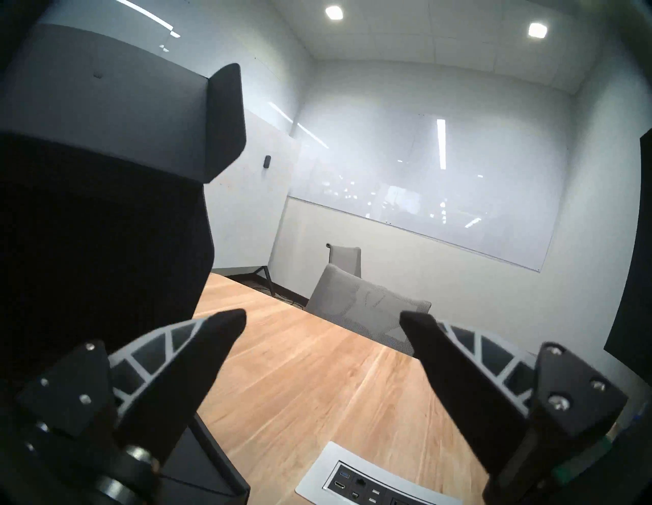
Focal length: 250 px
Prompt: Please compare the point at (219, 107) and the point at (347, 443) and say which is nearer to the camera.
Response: the point at (219, 107)

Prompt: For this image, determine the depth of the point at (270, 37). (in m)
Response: 2.27 m

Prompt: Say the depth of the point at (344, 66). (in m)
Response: 2.82 m

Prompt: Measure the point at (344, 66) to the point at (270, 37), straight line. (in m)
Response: 0.98 m

